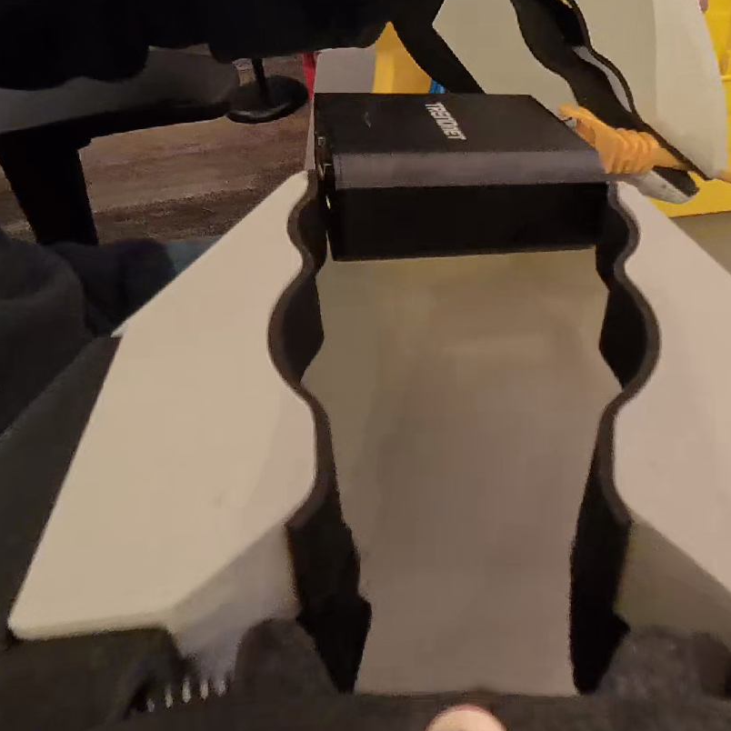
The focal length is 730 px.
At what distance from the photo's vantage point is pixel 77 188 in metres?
0.602

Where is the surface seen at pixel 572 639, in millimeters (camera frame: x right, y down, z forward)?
(81, 102, 291)

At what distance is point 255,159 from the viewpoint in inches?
75.83

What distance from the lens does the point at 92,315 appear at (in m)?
0.417

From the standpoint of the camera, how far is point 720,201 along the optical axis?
416mm

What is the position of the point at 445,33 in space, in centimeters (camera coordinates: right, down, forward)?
(2.4, -9.9, 20.4)

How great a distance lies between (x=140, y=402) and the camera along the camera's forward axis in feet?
0.287

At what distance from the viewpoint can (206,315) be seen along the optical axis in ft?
0.324

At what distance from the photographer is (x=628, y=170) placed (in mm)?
168

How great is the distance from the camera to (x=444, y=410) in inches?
14.82

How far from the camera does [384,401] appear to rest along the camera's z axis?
0.389 meters
